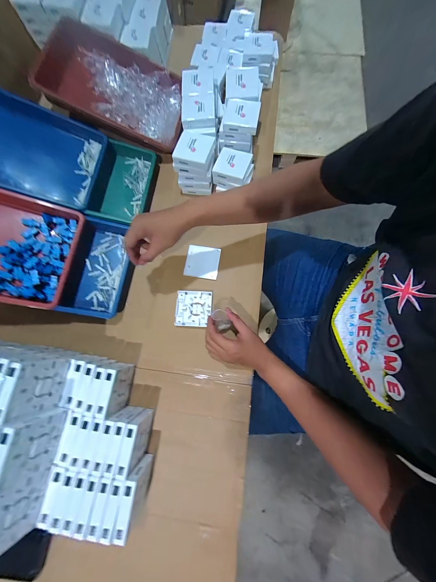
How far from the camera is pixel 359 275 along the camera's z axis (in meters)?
0.333

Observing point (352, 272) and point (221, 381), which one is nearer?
point (352, 272)

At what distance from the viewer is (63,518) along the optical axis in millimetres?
324

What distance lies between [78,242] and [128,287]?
16.1 centimetres

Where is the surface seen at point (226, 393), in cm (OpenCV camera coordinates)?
(1.9, 23.2, 43.9)

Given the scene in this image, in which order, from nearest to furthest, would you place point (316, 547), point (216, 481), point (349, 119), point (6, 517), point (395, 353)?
point (395, 353), point (6, 517), point (216, 481), point (316, 547), point (349, 119)

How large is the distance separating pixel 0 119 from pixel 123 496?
81.9 centimetres

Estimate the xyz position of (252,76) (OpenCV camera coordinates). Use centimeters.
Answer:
(9.5, -58.6, 52.7)

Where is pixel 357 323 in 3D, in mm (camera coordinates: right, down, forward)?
(219, 51, 303)

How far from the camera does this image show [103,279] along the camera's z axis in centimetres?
48.8

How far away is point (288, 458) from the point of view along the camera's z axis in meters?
1.036

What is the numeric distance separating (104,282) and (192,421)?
1.299ft

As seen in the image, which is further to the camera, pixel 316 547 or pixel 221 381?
pixel 316 547

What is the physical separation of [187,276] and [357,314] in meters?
0.364

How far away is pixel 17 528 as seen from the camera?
0.969 feet

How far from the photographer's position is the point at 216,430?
0.431 meters

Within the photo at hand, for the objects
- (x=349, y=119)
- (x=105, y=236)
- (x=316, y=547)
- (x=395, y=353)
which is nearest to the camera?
(x=395, y=353)

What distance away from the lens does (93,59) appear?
52.4cm

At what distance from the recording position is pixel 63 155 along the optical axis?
0.512 m

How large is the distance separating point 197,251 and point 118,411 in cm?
40.2

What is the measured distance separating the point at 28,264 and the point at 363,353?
0.661 m

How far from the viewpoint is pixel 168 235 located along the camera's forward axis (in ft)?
1.198

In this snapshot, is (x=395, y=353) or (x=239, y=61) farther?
(x=239, y=61)
